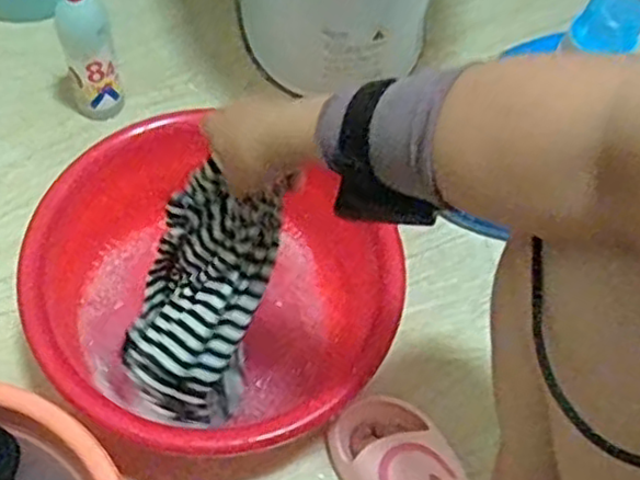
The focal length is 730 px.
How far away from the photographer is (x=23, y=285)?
64.4 cm

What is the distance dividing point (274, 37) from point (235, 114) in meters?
0.400

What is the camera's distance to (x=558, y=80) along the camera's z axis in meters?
0.368

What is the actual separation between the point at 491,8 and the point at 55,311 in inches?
29.64

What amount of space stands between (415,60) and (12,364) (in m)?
0.643

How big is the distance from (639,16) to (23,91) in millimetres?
690

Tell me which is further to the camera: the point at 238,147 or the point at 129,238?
the point at 129,238

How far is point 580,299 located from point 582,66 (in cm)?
13.0

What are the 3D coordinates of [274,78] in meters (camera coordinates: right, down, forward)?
(-0.065, -0.208, 0.960)

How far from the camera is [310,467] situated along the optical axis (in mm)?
720

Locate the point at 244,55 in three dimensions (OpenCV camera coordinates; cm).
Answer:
(-10.6, -24.5, 98.7)

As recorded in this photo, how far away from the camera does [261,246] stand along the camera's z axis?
0.639m

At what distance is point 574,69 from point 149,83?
2.191 feet

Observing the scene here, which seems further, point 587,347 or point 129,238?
point 129,238

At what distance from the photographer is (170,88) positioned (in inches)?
36.94

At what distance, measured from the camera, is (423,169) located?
0.422 meters

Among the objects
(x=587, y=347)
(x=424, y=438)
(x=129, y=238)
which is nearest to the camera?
(x=587, y=347)

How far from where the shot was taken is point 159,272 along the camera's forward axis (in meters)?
0.717

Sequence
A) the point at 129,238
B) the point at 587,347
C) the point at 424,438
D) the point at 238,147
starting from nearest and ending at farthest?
the point at 587,347 → the point at 238,147 → the point at 424,438 → the point at 129,238

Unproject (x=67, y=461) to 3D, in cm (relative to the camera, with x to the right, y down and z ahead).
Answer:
(-23.3, 20.5, 62.8)

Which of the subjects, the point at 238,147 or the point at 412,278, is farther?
the point at 412,278

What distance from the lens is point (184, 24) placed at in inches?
39.24

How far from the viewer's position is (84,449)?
0.595 metres
